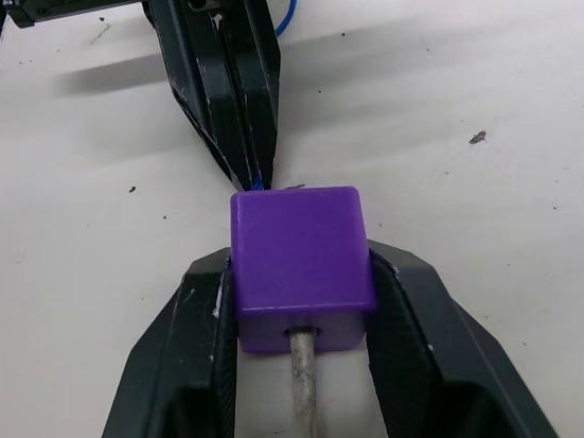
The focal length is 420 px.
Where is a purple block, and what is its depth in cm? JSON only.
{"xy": [300, 253], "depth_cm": 8.2}
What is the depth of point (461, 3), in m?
0.159
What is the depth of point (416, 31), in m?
0.153
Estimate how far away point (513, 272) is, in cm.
10.1
